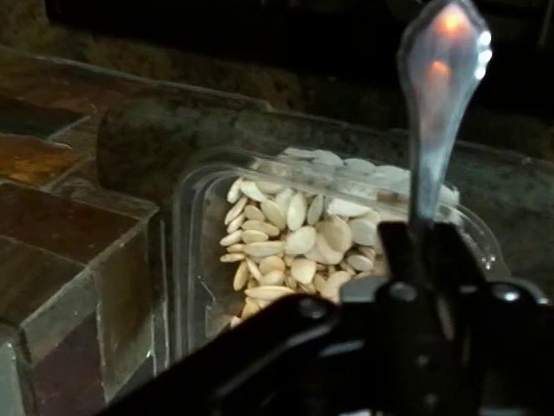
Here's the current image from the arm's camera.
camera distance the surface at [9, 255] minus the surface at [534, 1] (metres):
-0.056
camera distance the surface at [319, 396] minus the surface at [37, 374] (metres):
-0.179
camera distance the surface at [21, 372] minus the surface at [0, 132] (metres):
-0.143
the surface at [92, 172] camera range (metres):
0.403
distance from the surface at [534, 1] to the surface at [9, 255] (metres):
0.326
